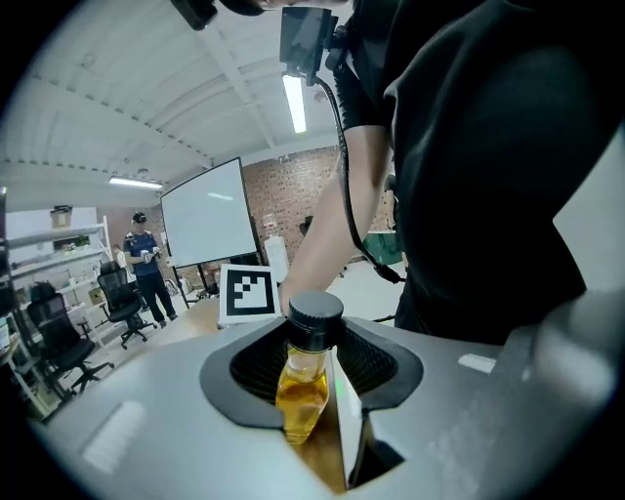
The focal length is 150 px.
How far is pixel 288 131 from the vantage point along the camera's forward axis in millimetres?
2537

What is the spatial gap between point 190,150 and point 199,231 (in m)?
2.202

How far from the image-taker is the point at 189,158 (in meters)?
2.118

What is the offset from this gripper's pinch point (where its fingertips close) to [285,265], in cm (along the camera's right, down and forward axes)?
(-48.6, 28.1, 254.8)

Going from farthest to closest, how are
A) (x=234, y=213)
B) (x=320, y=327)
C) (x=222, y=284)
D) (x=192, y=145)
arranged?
(x=192, y=145) → (x=234, y=213) → (x=222, y=284) → (x=320, y=327)

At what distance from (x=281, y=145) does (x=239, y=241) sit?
2561mm

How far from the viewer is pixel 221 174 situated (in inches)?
46.95

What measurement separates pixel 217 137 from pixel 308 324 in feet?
11.071

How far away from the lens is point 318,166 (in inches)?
110.32

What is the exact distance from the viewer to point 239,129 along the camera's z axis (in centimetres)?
208.8

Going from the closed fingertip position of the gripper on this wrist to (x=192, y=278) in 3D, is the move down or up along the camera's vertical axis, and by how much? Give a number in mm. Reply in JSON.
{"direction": "down", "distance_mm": 768}

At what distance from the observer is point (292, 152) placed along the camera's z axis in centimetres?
275.7

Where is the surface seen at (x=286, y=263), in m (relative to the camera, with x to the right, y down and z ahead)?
(-0.471, 0.306, 2.726)

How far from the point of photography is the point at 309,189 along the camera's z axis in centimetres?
286.9

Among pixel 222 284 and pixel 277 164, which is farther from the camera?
pixel 277 164

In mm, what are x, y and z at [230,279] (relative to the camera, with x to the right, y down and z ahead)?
(-89, 36, 149)

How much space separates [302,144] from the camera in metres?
2.727

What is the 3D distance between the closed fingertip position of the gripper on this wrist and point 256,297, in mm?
81

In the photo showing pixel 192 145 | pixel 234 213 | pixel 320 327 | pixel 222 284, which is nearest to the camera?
pixel 320 327

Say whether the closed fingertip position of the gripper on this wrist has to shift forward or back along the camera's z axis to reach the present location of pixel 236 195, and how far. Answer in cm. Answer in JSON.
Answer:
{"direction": "forward", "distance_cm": 110.5}

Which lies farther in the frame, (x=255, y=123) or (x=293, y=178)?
(x=293, y=178)

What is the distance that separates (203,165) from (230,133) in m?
0.993

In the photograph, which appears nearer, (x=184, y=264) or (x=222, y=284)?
(x=222, y=284)

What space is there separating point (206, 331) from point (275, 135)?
342.0cm

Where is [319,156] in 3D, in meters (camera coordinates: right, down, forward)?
(0.167, -1.870, 2.773)

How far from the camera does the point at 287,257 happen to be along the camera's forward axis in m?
3.006

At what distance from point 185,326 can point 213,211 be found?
120.1 centimetres
